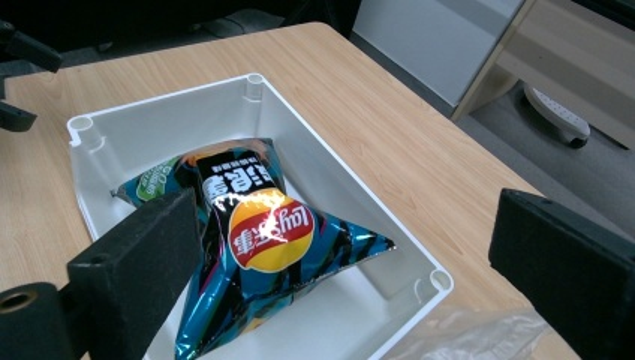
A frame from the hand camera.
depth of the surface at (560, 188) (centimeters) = 137.3
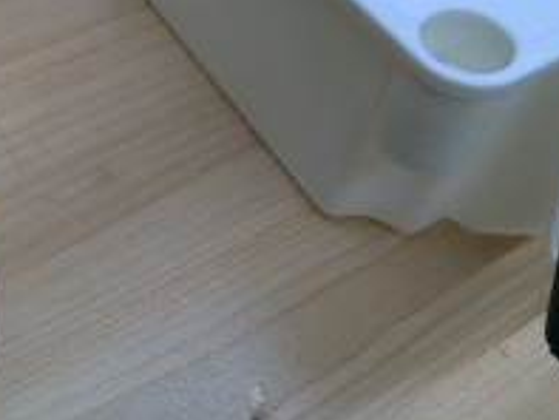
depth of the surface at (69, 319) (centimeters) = 15.0
